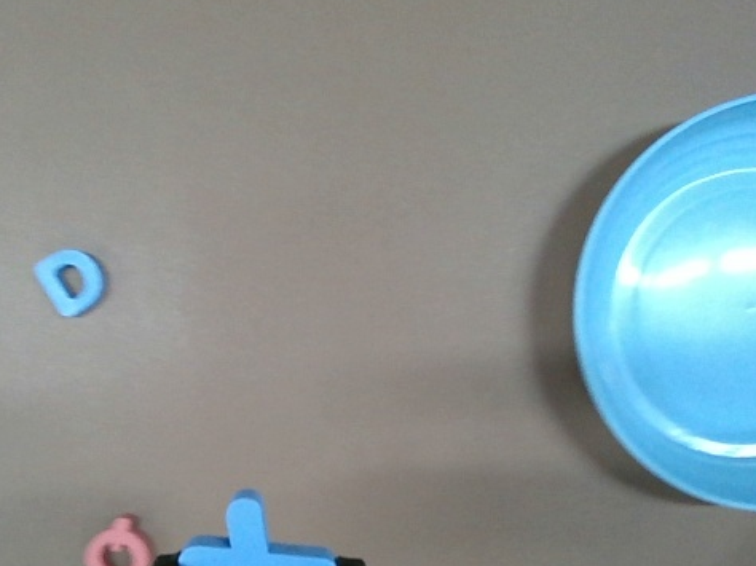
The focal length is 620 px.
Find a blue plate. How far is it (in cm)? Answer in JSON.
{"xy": [688, 297], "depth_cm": 31.1}
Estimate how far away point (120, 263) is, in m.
0.322
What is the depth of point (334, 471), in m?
0.326
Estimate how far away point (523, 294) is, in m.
0.318
